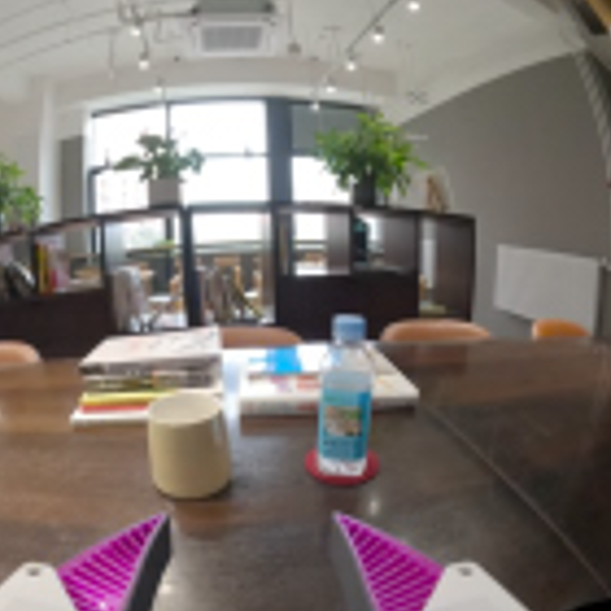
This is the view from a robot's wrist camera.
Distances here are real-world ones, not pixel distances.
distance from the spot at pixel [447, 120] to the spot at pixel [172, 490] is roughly 5.50 metres
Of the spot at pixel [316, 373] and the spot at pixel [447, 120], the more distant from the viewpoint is the spot at pixel [447, 120].
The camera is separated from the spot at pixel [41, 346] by 1.50 metres.
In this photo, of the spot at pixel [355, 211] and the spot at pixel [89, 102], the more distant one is the spot at pixel [89, 102].
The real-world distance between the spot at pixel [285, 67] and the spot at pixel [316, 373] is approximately 6.10 metres.
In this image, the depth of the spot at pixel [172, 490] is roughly 0.34 metres.
